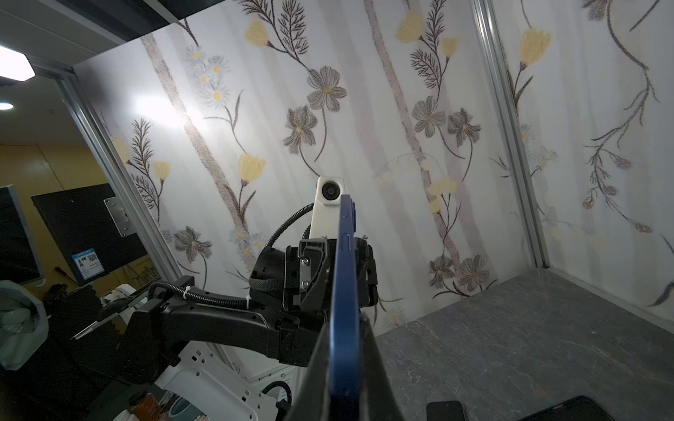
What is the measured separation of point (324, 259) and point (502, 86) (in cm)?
70.3

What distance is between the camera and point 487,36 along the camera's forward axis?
62.1 cm

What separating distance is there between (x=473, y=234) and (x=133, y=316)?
0.80 metres

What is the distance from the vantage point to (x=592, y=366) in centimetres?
44.2

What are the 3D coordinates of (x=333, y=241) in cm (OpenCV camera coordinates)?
(-1.1, 3.5, 22.1)

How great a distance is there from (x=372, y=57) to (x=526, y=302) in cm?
72.5

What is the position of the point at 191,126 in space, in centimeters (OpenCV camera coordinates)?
(-40.4, -18.6, 62.3)

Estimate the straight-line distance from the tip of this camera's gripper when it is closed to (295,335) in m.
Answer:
0.26

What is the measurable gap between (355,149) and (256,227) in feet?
1.15

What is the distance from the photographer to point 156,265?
0.66m

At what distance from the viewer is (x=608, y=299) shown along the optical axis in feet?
1.82

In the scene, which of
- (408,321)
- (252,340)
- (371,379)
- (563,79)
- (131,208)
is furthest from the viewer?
(408,321)

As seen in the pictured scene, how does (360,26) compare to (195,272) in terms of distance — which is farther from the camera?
(195,272)

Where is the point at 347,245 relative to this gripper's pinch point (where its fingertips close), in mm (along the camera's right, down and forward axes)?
(2, -32, 18)

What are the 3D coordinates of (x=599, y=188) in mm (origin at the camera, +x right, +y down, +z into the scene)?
(558, -28, 524)

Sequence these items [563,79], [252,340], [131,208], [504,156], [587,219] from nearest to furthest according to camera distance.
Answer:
1. [252,340]
2. [563,79]
3. [587,219]
4. [131,208]
5. [504,156]

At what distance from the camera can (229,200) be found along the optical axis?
662mm

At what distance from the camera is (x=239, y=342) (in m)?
0.32

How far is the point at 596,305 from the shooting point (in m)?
0.54

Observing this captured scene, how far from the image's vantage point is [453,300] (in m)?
0.77

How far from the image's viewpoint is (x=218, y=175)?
2.129 feet

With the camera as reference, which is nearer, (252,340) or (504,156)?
(252,340)

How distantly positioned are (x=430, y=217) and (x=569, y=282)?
1.247 ft

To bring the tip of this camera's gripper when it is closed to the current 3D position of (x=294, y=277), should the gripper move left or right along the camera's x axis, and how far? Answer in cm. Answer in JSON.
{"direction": "left", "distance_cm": 6.1}

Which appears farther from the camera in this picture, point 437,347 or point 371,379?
point 437,347

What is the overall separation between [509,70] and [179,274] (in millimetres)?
1044

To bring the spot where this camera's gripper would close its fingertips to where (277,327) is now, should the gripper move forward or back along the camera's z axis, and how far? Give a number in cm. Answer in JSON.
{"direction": "forward", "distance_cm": 22.5}
